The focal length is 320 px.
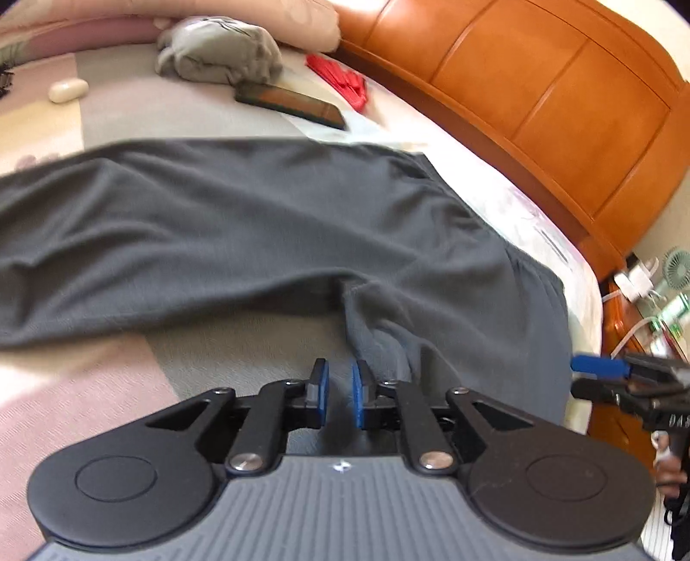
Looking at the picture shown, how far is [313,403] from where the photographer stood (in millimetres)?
100

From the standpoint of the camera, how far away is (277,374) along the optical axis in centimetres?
15.4

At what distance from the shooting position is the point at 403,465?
2.37 inches

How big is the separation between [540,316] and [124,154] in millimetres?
416

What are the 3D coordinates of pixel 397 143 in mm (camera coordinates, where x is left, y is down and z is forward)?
(-83, -225, 447)

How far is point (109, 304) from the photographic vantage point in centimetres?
13.0

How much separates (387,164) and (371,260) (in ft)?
0.602

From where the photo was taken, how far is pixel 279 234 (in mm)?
207

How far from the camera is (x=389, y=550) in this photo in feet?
0.125

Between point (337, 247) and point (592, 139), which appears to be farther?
point (592, 139)

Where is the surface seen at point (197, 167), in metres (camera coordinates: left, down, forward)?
(0.112, -0.097, 0.220)

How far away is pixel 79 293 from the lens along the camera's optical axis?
12.6 cm

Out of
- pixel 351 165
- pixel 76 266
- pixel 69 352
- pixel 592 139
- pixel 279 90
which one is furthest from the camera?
pixel 592 139

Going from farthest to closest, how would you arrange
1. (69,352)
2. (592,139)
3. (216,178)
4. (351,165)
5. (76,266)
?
(592,139) → (351,165) → (216,178) → (76,266) → (69,352)

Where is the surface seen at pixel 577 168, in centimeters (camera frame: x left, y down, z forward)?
(-51.4, -27.2, 52.8)

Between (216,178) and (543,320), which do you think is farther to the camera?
(543,320)

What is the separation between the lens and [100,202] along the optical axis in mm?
163

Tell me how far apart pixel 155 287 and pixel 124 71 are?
407 millimetres

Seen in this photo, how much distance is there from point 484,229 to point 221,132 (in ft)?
0.992

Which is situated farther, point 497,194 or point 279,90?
point 497,194

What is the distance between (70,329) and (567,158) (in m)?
0.816

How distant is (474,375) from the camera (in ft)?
0.680

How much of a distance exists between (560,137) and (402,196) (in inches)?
21.01
